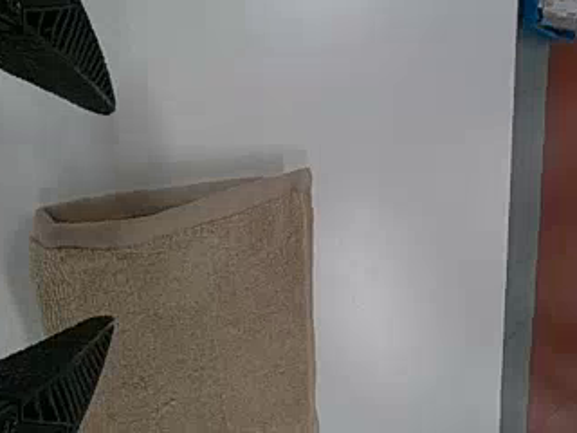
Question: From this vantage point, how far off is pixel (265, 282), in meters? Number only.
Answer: 0.269

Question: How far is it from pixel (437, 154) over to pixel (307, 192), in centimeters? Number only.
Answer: 14.2

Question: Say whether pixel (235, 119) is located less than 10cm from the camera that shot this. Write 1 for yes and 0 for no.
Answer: 0

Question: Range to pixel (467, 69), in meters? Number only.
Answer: 0.342

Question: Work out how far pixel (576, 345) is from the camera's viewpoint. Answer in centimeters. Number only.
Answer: 264.5

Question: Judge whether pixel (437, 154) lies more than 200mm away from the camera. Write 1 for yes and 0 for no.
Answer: 1

